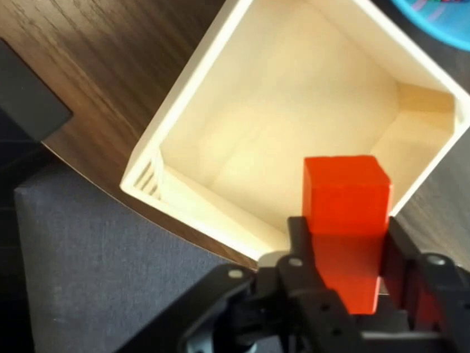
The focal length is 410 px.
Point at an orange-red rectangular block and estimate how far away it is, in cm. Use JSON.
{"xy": [348, 197], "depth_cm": 14.2}
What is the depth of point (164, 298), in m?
0.987
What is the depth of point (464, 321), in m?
0.092
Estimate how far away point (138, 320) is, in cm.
99.3
